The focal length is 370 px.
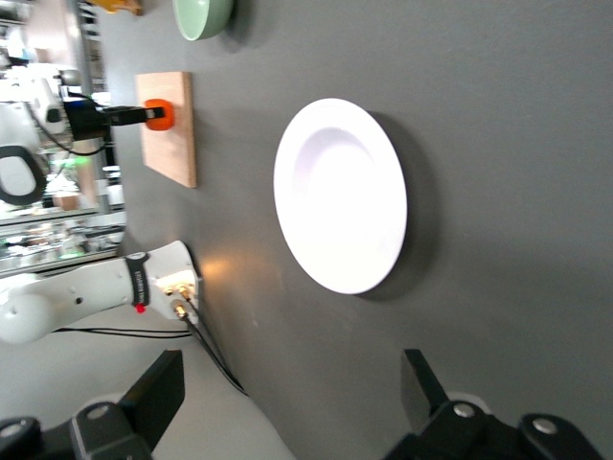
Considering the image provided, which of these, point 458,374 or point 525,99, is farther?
point 458,374

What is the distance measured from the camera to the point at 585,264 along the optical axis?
26.4cm

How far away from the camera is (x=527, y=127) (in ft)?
0.911

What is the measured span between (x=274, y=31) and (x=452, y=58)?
0.912 feet

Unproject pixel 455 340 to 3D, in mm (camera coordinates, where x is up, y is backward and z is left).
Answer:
(-107, -362, -143)

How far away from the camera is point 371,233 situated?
15.72 inches

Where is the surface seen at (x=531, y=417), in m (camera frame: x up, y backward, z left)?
(-0.051, -0.100, -0.060)

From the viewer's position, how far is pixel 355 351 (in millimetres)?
484

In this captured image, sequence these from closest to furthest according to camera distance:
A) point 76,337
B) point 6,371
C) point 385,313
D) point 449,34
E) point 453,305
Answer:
point 449,34 < point 453,305 < point 385,313 < point 6,371 < point 76,337

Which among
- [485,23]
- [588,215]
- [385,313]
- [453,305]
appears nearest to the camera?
[588,215]

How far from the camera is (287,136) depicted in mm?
460

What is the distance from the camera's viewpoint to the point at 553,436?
0.090m

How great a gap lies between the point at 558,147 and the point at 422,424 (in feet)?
0.784

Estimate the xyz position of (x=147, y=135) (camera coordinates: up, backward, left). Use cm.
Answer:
(25.2, -97.0, 42.5)

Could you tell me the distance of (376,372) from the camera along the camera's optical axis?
1.508ft

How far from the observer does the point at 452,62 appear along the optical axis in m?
0.313

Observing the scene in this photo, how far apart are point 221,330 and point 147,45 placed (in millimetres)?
707

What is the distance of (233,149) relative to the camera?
0.646 metres

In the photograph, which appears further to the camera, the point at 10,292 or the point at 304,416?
the point at 10,292

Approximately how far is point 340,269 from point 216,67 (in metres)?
0.432

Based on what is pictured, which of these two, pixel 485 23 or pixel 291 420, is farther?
pixel 291 420

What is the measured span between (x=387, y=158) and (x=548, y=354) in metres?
0.211

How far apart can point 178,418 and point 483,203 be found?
2.360ft
